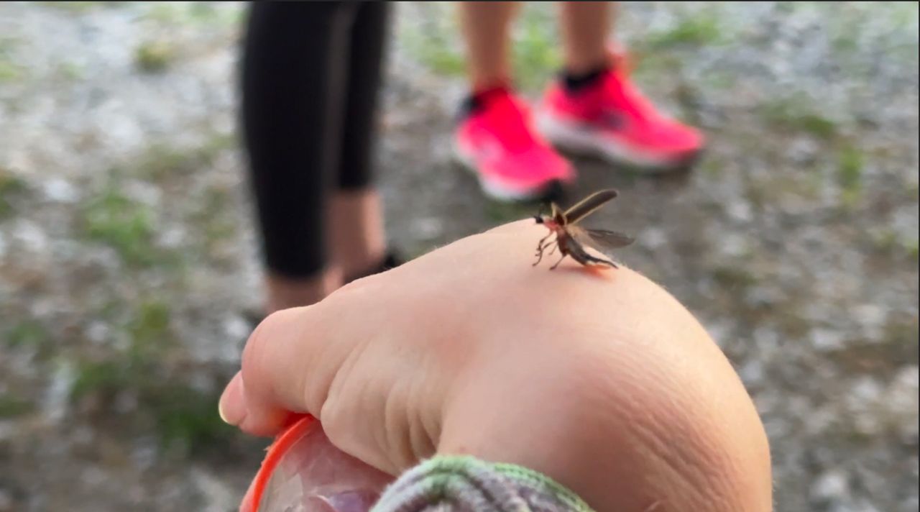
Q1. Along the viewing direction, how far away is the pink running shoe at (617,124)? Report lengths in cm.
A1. Looks like 184.1 centimetres.

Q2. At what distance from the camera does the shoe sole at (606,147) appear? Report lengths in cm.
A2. It's about 185.0 centimetres away.

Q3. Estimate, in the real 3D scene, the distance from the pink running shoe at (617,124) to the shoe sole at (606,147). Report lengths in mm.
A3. Around 33 millimetres.

